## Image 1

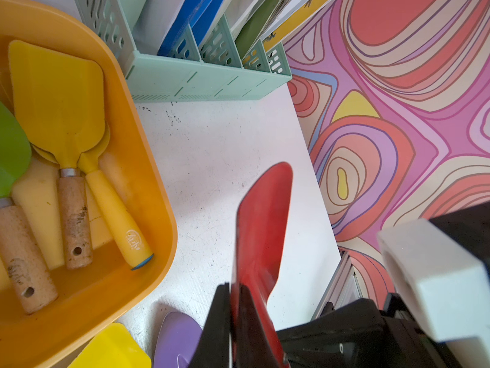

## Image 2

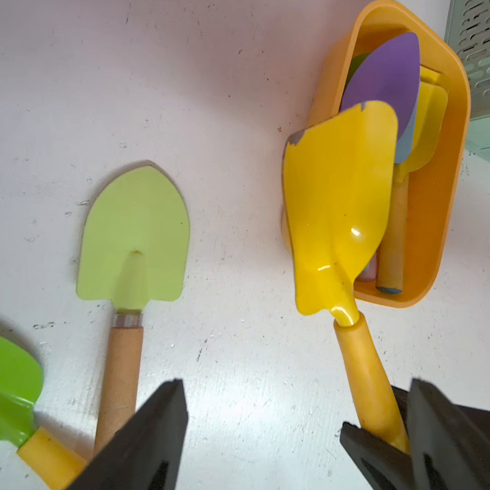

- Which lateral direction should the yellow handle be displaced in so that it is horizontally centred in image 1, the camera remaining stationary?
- Right
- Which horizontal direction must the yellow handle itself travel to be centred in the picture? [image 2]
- Left
